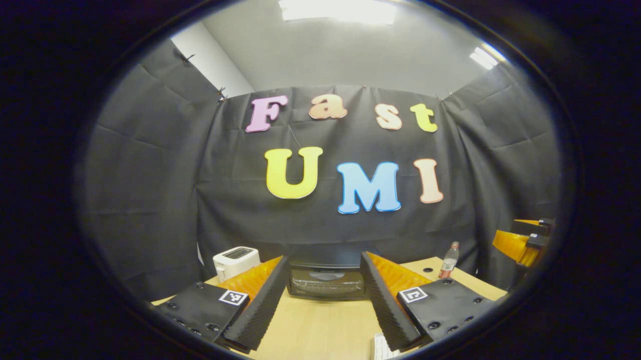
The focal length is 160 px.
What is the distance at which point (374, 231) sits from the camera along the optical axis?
0.822 metres

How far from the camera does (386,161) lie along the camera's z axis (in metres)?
0.905

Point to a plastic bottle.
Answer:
[448,259]

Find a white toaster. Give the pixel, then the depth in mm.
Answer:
(236,261), 500 mm

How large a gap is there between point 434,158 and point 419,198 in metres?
0.348

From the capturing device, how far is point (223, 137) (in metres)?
0.988

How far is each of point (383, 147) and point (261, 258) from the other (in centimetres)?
107.6

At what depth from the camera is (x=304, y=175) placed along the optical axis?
2.958 ft

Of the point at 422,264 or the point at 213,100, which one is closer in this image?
the point at 422,264

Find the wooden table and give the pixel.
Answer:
[321, 324]

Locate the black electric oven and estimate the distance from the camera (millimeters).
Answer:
(325, 280), 474 millimeters

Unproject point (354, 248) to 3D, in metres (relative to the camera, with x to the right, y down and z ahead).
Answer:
(0.155, 0.340, 0.669)

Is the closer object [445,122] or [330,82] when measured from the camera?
[445,122]

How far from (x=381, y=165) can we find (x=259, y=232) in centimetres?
85.6

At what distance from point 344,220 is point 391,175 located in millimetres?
406

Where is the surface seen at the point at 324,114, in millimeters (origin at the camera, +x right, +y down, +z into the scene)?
(22, -536, 1005)

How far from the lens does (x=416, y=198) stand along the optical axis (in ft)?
2.745

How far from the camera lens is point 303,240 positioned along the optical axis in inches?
32.96

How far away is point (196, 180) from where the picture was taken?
0.827m

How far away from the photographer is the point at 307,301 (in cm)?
46.0

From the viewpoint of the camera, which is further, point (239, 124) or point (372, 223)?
point (239, 124)
